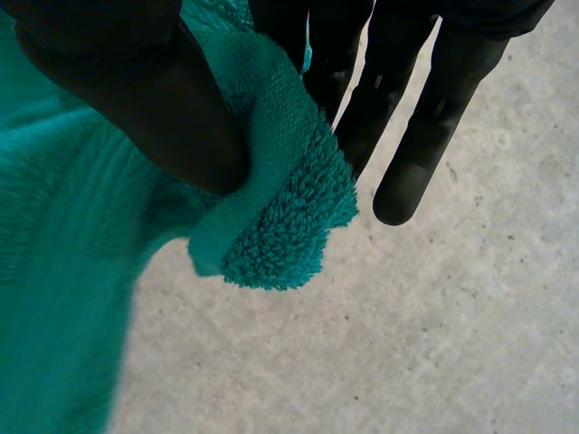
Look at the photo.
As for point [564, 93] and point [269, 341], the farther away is point [564, 93].
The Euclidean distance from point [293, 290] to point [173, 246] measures 208 millimeters.
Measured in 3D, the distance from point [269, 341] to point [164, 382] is 167 millimeters.
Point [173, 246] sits 553 millimeters from the camera.
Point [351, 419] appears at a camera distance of 587 millimeters.
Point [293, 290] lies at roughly 599 millimeters from the camera.
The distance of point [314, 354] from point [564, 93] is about 774 millimeters.
